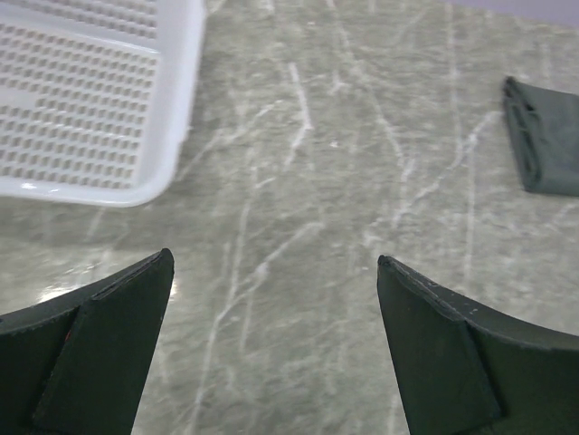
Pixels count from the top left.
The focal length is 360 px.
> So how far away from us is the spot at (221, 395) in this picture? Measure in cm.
32.5
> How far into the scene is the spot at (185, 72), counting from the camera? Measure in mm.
301
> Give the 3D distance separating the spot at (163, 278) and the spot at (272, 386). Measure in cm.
24.7
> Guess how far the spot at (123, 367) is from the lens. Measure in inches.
4.2
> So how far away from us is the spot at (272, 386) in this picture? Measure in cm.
34.0
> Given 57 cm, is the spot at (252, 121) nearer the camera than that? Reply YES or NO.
YES
